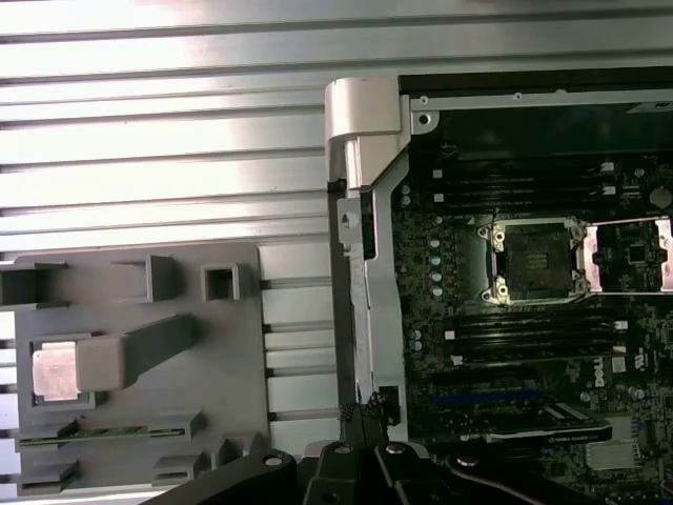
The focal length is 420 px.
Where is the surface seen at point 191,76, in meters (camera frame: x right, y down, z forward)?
(-0.132, -0.168, 0.383)

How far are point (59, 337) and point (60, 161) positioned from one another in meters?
0.16

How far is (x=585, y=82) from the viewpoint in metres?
0.21

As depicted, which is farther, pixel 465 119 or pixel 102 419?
pixel 102 419

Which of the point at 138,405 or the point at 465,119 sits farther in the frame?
the point at 138,405

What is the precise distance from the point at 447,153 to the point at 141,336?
265 millimetres

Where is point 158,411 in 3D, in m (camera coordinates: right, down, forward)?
(-0.158, 0.137, 0.369)

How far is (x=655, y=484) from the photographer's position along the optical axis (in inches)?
14.22

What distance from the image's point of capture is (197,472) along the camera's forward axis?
1.134 ft

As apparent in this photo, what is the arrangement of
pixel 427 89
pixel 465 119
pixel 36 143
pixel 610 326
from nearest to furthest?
pixel 427 89 → pixel 465 119 → pixel 610 326 → pixel 36 143

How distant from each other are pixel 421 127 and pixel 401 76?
28mm

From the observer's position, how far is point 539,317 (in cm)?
36.1

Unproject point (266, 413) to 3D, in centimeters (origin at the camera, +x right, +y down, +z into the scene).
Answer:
(-6.1, 13.9, 37.1)

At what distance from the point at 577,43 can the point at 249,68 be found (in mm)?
309

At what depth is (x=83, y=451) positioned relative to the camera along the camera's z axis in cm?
36.5

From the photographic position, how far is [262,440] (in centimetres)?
37.0

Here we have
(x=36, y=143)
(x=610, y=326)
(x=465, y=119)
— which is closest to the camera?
(x=465, y=119)

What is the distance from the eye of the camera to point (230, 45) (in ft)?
1.26

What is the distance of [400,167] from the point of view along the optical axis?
0.23 metres

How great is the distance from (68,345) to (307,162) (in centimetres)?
26.2

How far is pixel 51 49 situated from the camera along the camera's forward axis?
1.255 feet

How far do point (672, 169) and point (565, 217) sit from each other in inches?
4.29

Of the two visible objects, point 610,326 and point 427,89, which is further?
point 610,326
